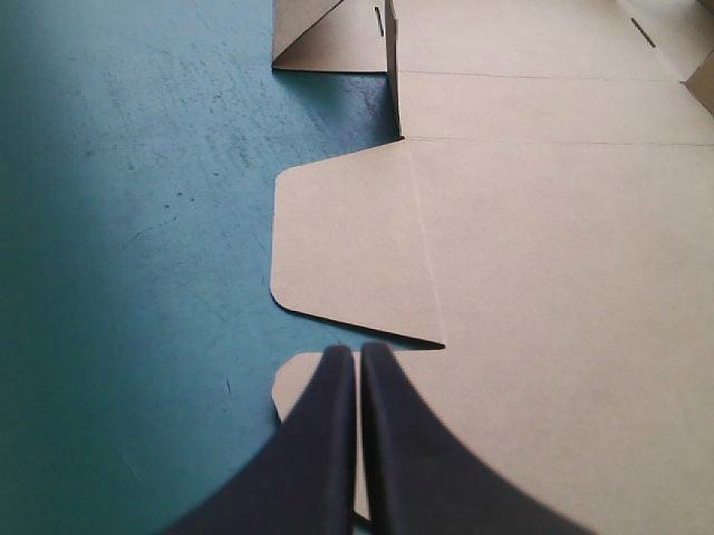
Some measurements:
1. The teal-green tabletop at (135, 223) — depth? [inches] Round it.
14 inches.
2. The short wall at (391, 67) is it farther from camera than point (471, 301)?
Yep.
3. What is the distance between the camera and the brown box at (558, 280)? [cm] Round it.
35 centimetres.
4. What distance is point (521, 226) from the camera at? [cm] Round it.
38 centimetres.
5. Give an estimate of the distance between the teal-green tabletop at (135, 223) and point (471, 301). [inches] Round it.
9 inches.
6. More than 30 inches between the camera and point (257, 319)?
Nope.
